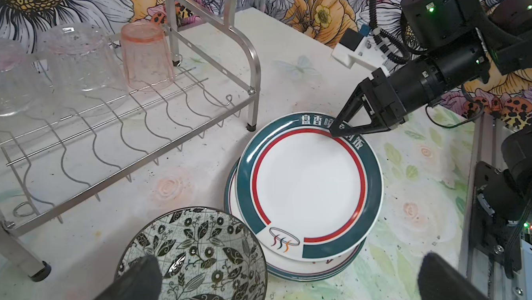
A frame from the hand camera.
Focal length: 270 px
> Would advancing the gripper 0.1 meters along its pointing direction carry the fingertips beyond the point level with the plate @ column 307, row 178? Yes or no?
No.
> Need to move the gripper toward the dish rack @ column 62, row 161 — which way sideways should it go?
Left.
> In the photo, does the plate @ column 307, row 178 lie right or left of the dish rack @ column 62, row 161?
Right.
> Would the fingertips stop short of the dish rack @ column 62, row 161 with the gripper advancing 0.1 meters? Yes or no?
Yes.
